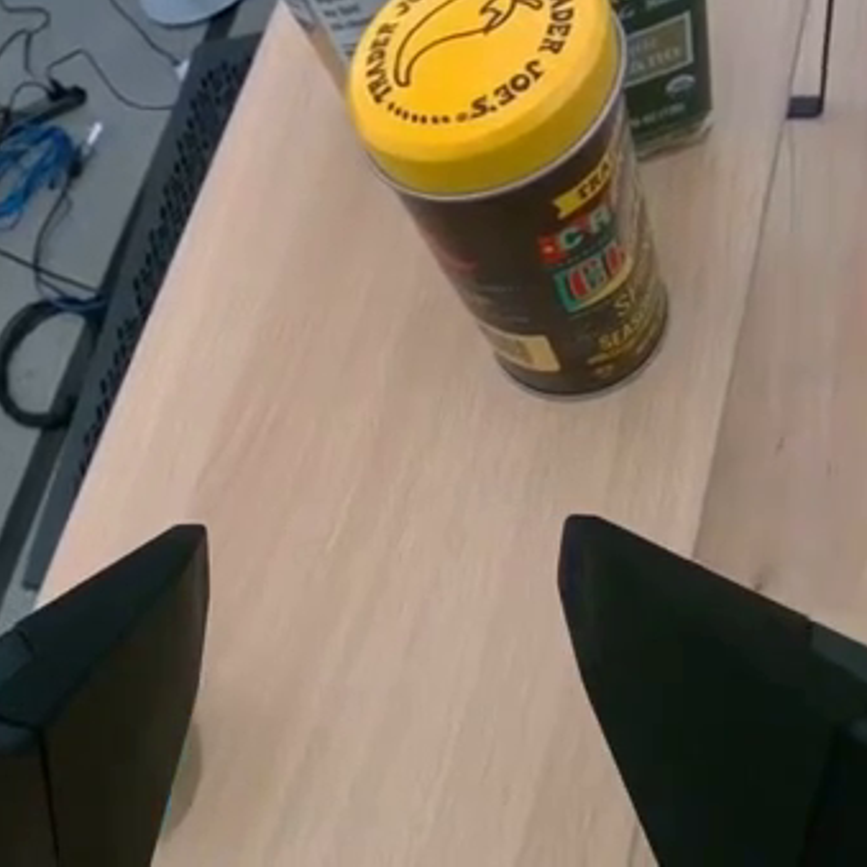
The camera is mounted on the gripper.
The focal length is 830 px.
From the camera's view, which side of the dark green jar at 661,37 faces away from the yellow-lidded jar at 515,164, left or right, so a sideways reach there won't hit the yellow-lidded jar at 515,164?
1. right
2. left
1
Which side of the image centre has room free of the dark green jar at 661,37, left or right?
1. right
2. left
2
